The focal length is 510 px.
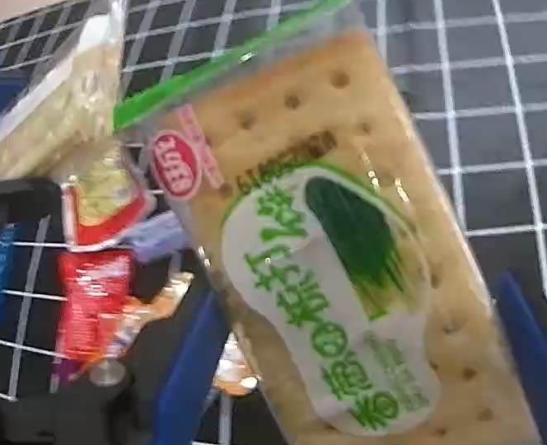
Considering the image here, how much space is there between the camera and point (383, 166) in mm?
97

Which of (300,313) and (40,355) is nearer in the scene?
(300,313)

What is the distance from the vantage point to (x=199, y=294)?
104mm

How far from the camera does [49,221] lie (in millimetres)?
429

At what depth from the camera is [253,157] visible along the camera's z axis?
4.02 inches

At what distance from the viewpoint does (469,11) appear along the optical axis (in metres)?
0.371

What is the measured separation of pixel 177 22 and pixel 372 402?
46.5 cm

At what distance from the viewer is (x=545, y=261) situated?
0.911 ft

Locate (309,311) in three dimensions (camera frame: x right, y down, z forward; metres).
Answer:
(0.007, 0.018, 0.101)

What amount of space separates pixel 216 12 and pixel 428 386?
1.479 feet

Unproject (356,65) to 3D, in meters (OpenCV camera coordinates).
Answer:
(0.016, -0.032, 0.098)

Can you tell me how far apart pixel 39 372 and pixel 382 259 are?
0.366 meters

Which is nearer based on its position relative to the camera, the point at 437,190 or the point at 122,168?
the point at 437,190

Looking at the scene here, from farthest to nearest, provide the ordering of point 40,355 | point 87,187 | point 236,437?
point 87,187
point 40,355
point 236,437

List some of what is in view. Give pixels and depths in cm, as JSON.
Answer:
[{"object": "green cracker pack", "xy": [338, 266], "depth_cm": 9.9}]

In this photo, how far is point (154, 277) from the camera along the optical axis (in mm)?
368

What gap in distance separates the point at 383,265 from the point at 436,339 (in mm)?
19

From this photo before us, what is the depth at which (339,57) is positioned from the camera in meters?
0.099
